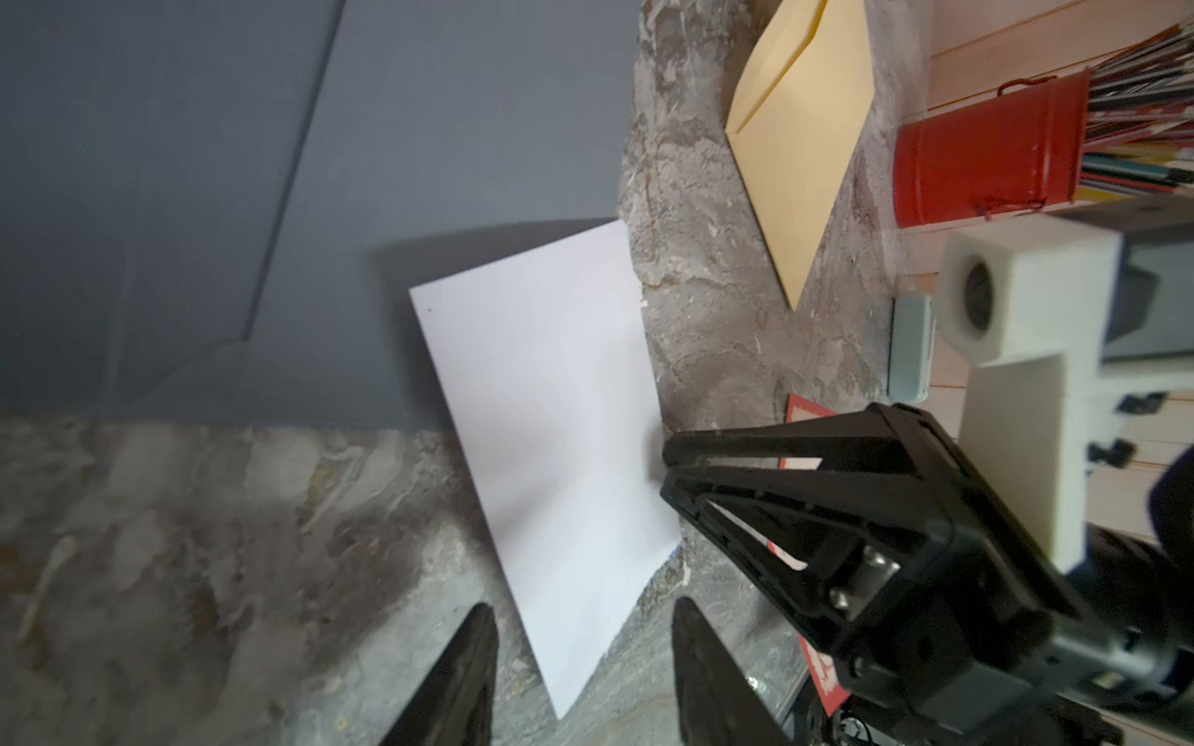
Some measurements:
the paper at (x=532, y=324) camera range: 12cm
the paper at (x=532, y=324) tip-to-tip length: 13cm
